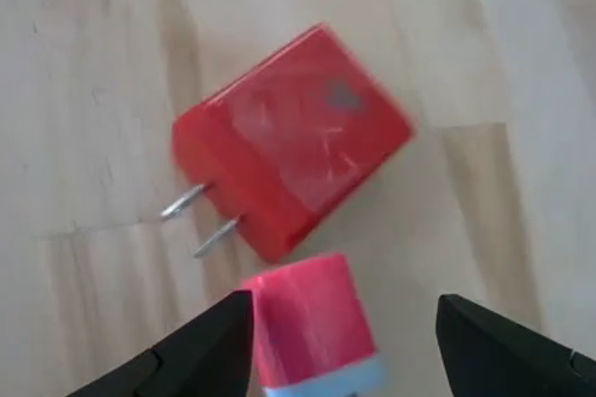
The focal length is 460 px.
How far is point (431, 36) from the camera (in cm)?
18.0
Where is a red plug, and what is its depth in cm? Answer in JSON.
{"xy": [281, 143], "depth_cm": 12.1}
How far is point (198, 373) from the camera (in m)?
0.069
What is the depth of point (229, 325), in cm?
8.7
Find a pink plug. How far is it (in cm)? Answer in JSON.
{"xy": [319, 366], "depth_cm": 11.0}
